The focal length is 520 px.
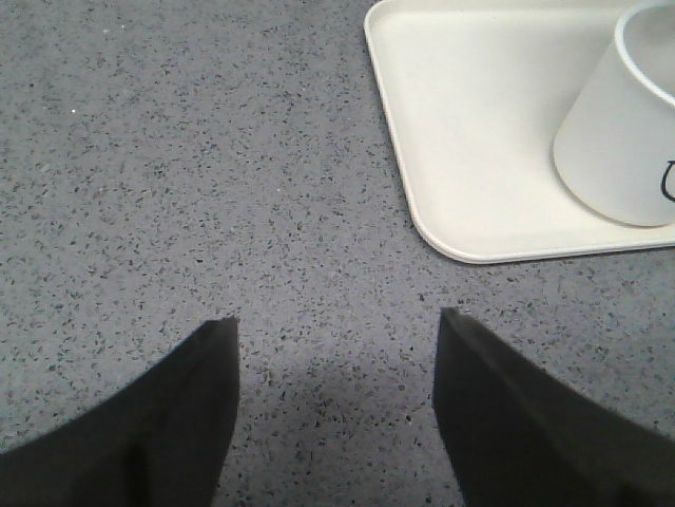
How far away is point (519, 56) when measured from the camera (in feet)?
1.216

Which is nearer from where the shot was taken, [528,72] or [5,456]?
[5,456]

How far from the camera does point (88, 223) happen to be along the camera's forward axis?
0.273 meters

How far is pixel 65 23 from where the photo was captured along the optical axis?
353 millimetres

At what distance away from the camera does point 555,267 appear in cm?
28.2

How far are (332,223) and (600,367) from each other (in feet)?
0.498

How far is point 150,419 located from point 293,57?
1.032 feet

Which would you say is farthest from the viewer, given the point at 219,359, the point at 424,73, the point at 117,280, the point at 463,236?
the point at 424,73

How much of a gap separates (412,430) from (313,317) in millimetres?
69

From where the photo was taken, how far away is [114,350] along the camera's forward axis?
0.239 metres

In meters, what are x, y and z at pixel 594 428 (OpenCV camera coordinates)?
(0.035, 0.027, 0.072)

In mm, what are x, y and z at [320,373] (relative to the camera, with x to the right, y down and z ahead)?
(-9, 67, 241)

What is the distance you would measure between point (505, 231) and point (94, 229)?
0.222 meters

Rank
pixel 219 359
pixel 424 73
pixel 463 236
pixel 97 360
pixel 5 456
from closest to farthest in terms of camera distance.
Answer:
pixel 5 456
pixel 219 359
pixel 97 360
pixel 463 236
pixel 424 73

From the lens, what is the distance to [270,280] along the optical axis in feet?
0.866

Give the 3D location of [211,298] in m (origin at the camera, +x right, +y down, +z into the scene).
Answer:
(-0.063, 0.034, 0.256)

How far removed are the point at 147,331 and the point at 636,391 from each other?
0.769ft

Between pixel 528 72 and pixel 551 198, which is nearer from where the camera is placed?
pixel 551 198

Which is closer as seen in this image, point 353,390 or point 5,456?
point 5,456

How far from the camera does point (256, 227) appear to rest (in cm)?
28.0

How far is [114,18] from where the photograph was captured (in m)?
0.361

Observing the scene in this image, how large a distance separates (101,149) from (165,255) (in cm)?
8.2

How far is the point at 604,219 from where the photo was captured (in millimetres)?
302
